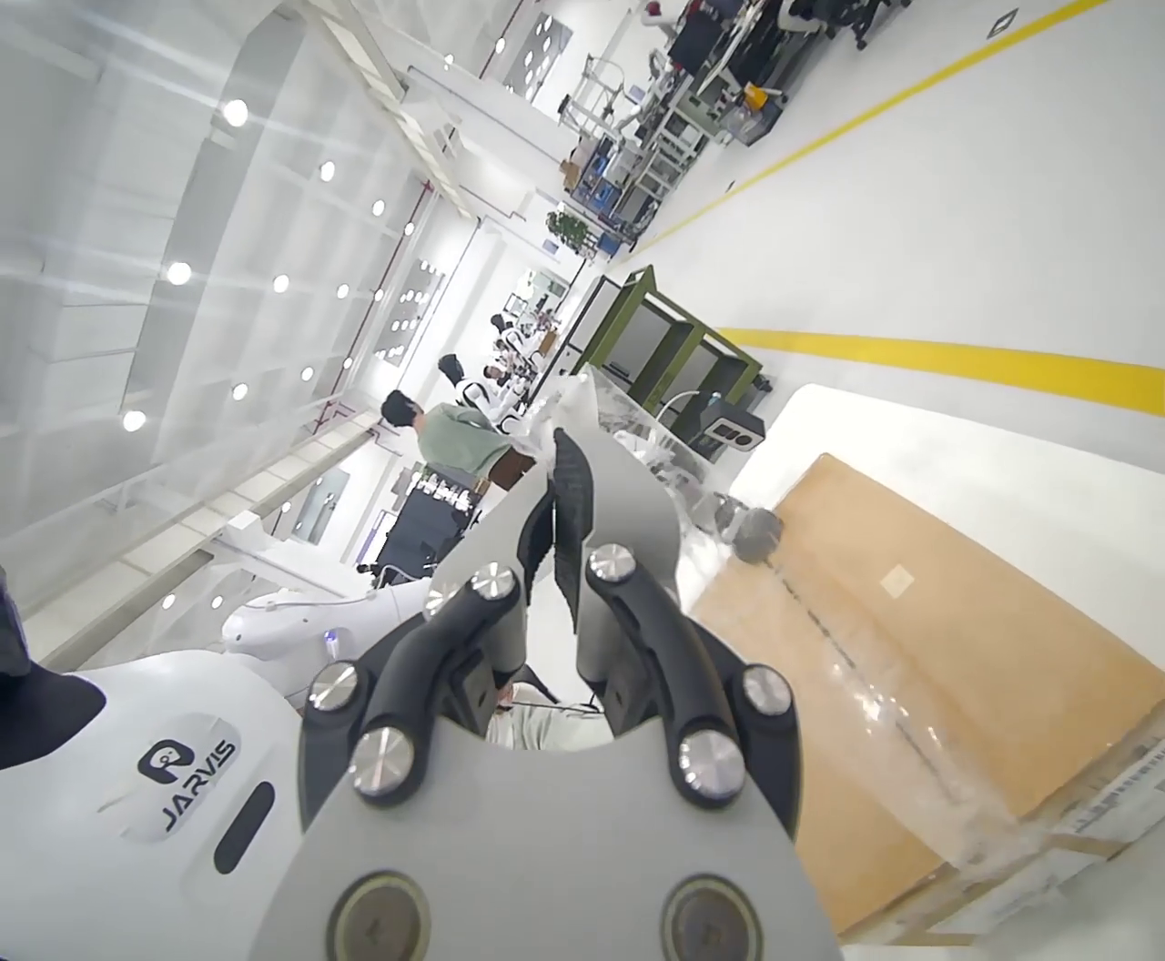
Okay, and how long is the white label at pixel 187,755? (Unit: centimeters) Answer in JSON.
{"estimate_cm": 9.7}
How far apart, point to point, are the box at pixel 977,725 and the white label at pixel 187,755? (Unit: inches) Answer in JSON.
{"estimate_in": 21.1}
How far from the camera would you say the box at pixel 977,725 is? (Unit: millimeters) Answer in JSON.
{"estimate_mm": 224}
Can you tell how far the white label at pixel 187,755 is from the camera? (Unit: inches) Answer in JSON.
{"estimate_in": 12.2}
